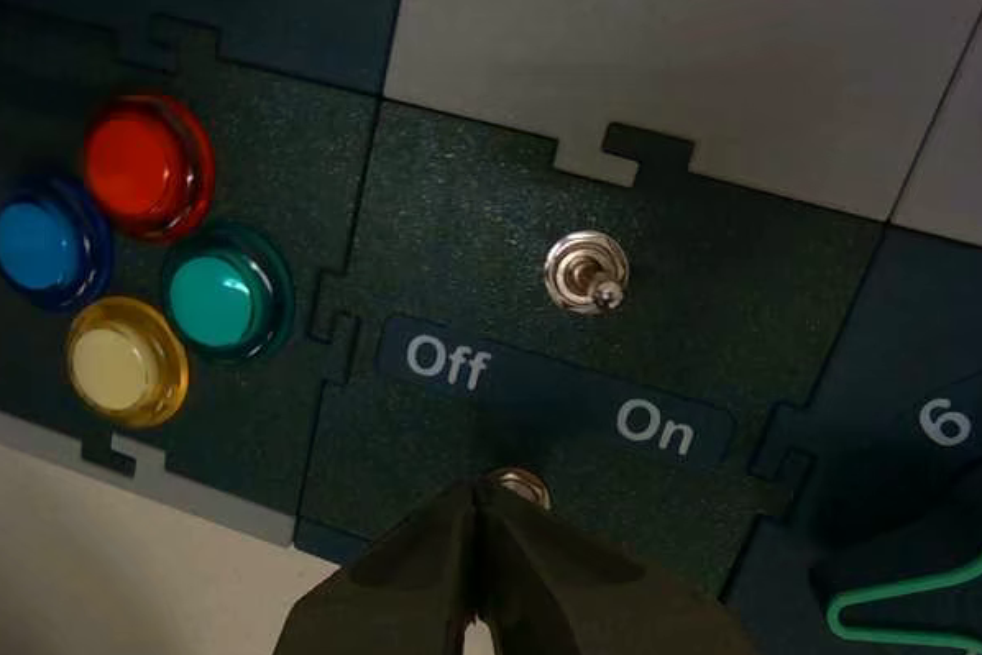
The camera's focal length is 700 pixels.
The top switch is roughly 0.7 in across.
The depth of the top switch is 5.6 in.
